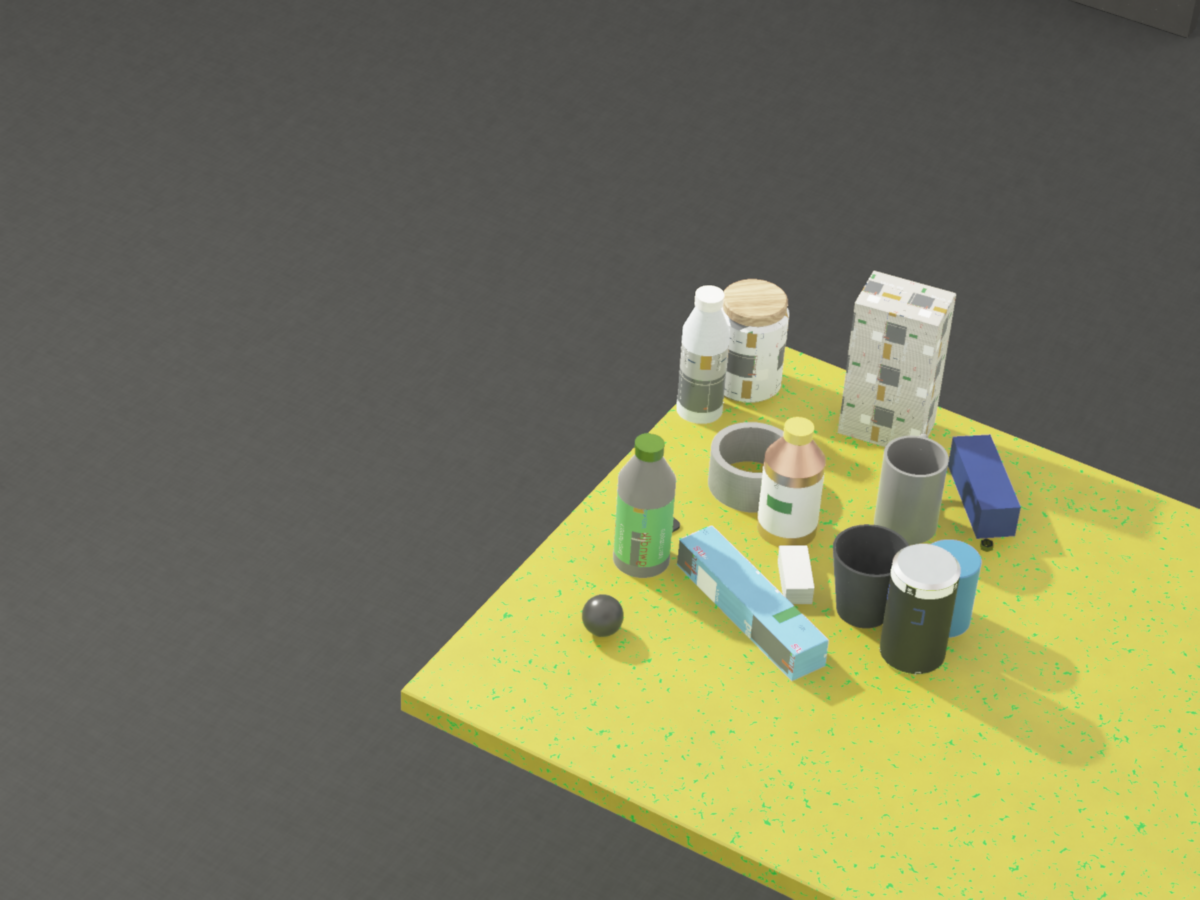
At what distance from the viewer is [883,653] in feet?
8.511

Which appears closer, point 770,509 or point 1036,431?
point 770,509

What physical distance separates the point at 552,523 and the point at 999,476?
1087 millimetres

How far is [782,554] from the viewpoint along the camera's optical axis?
2685mm

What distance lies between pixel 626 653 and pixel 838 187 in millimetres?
1981

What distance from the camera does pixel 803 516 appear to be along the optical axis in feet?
8.855

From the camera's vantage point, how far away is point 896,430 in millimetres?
2840

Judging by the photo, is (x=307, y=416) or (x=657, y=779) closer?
(x=657, y=779)

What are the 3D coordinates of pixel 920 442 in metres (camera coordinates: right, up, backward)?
(0.335, 0.008, -2.730)

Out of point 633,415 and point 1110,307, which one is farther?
point 1110,307

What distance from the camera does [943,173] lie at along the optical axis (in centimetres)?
447.6

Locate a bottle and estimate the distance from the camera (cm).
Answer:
[644,510], 262.1 cm

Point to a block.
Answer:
[796, 574]

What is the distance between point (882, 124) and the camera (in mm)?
4586

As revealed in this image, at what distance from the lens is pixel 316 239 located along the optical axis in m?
4.243

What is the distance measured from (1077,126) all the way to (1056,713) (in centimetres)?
224.9

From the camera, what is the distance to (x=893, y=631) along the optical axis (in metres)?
2.563

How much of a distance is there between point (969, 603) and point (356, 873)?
975mm

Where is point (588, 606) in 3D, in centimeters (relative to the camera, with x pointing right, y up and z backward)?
(-1.1, -15.5, -259.0)
